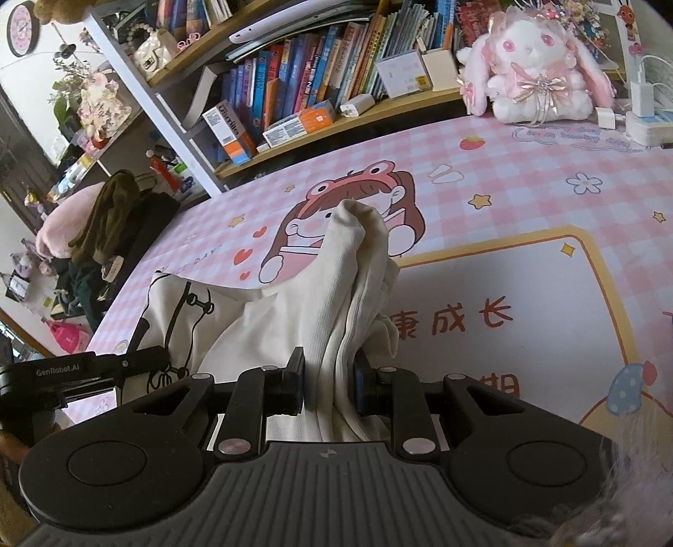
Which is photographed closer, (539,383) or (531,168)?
(539,383)

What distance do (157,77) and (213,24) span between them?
0.197 meters

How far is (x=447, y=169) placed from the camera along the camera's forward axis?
0.357 meters

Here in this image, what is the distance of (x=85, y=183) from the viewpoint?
86.9 centimetres

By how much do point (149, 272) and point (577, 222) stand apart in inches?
28.77

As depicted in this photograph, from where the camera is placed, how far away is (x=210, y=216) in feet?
2.091

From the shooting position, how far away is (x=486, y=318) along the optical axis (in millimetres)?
211

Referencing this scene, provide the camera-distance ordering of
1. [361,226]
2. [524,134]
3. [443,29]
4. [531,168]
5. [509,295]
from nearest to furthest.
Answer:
[361,226]
[509,295]
[531,168]
[524,134]
[443,29]

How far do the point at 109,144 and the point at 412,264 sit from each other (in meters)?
0.947

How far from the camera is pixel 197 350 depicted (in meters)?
0.224

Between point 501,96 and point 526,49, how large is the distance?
8.7cm

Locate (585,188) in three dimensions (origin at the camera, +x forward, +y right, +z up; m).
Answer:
(0.231, 0.268, 0.095)

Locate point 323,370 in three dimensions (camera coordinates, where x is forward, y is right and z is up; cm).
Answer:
(11.5, -0.1, -3.4)

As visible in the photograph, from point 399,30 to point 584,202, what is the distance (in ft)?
1.440

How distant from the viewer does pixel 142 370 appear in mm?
213

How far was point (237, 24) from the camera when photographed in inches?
16.57

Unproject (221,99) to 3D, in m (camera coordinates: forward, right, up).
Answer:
(0.613, -0.241, 0.418)

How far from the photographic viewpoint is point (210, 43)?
18.59 inches

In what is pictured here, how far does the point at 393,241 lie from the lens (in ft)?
1.032

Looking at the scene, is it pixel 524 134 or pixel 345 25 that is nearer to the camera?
pixel 524 134

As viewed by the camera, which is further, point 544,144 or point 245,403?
point 544,144

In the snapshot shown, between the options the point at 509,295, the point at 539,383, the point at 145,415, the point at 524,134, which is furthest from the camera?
the point at 524,134

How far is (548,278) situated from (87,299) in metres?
0.927
